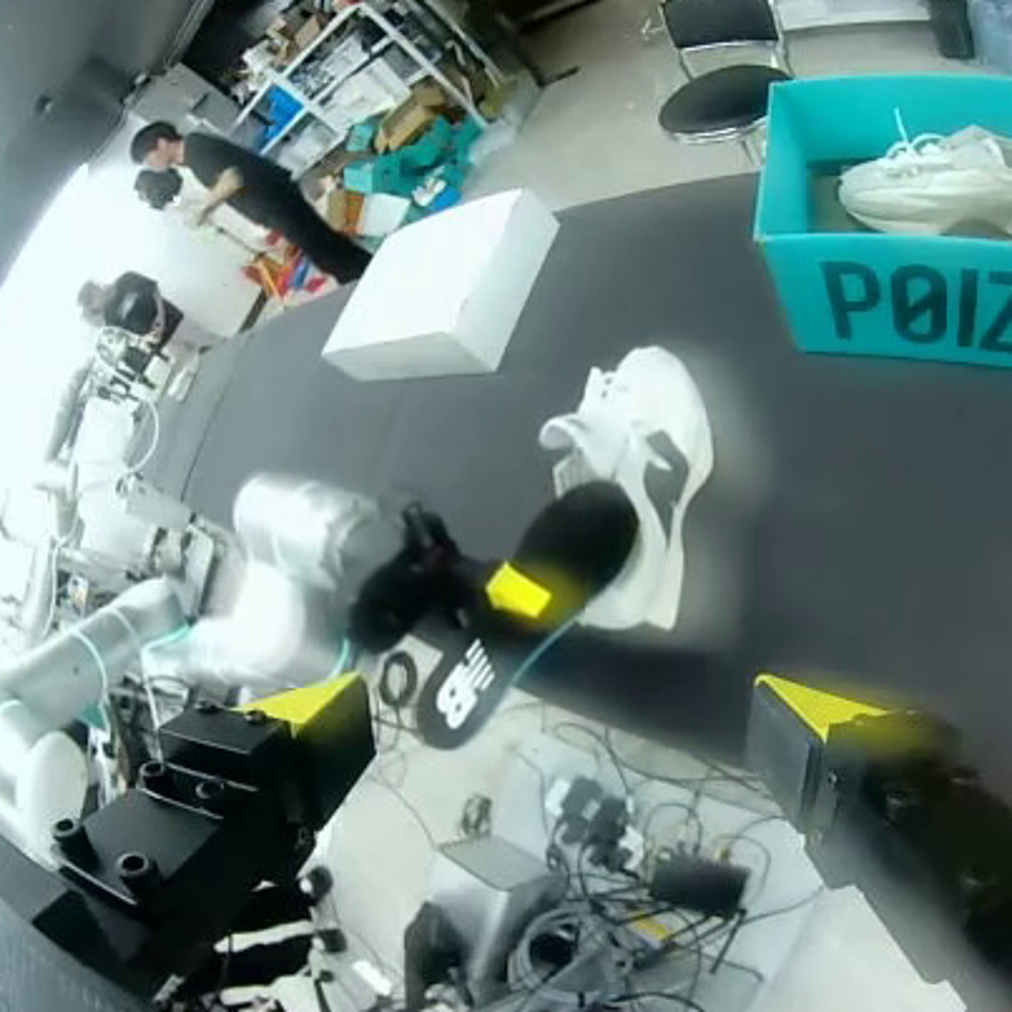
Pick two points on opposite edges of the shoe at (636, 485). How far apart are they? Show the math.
True span ≈ 25.0 cm
Opposite edges: (611, 373), (669, 628)
Apparent span = √((669 − 611)² + (628 − 373)²) = 262 px
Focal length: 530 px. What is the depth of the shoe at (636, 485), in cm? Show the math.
Distance from the camera = focal length × true span ÷ apparent span = 530 × 25.0 ÷ 262 = 50.6 cm
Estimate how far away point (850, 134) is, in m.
0.455
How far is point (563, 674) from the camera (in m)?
0.507
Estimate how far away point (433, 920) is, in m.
0.882
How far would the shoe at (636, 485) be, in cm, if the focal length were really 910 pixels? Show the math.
Distance from the camera = focal length × true span ÷ apparent span = 910 × 25.0 ÷ 262 = 86.8 cm
